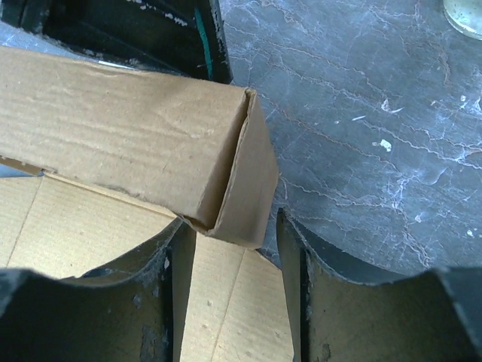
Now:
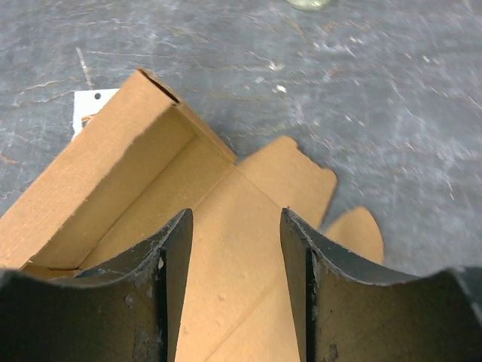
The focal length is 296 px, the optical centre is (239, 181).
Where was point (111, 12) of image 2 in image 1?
out of view
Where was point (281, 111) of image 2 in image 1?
[373, 178]
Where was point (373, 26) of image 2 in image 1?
out of view
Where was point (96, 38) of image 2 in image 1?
out of view
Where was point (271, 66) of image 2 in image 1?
[383, 105]
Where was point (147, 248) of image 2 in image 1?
on the gripper
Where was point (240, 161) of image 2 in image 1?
hidden
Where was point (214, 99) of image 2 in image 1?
[284, 120]
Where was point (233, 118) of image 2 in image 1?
[302, 159]
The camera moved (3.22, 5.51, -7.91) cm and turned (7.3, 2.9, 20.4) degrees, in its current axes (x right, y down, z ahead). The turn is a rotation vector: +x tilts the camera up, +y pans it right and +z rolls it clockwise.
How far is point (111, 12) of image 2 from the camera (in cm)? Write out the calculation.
In image 1: out of view, so can't triangulate
Depth ≈ 34.4 cm
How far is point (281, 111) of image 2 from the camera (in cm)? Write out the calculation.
In image 1: (373, 178)
Lens distortion: small
Without the rotation = (373, 178) rotated by (-7.3, -2.9, -20.4) degrees = (353, 172)
Parallax in x = 353 - 281 = 72 px
Pixels from centre = 353 - 239 = 114 px
Depth = (focal length * move right - pixels from centre * move ahead) / parallax = (296 * 3.22 - 114 * (-7.91)) / 72 = (953.12 - (-901.74)) / 72 = 1854.86 / 72 = 25.8 cm
